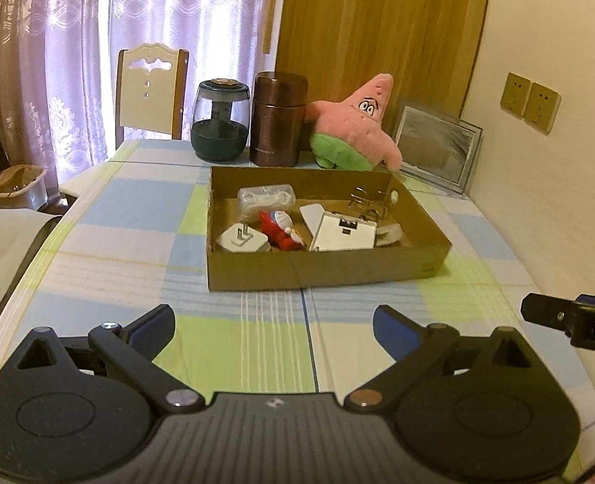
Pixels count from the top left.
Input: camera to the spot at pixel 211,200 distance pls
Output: Looking through the camera, the spot at pixel 211,200 is about 401 millimetres away.
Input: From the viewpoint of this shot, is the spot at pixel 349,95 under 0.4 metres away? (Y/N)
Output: N
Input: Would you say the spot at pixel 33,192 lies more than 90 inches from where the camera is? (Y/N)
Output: N
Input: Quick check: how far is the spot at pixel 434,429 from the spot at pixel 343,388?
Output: The spot at pixel 434,429 and the spot at pixel 343,388 are 271 millimetres apart.
